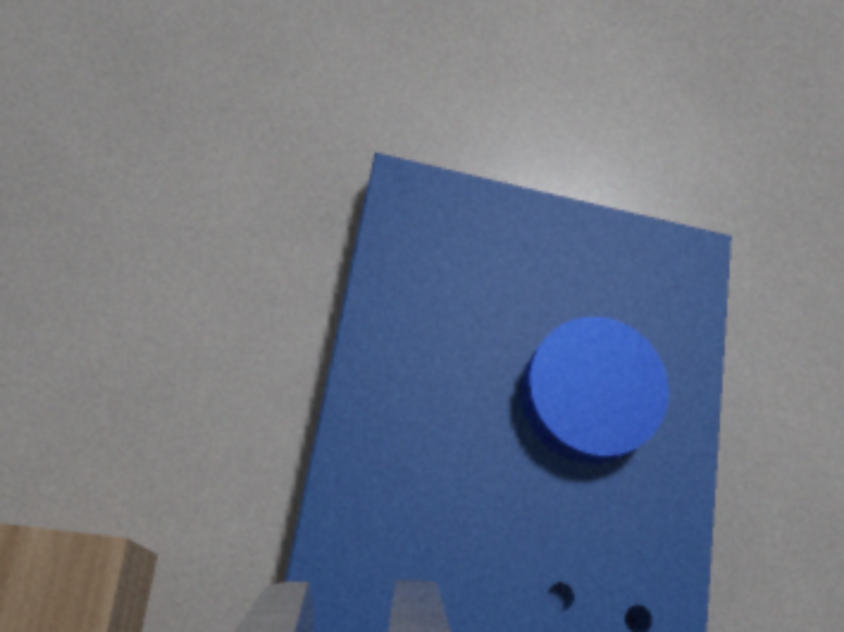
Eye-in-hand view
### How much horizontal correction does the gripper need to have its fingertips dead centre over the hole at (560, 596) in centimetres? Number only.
3.9

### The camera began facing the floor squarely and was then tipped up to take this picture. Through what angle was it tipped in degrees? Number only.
22

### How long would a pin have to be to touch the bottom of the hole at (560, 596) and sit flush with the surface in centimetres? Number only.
0.4

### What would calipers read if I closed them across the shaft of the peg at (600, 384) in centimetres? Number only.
2.8

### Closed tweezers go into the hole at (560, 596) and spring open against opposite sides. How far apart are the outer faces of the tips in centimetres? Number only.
0.5

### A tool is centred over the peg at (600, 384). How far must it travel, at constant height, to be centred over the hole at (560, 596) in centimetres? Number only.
4.0

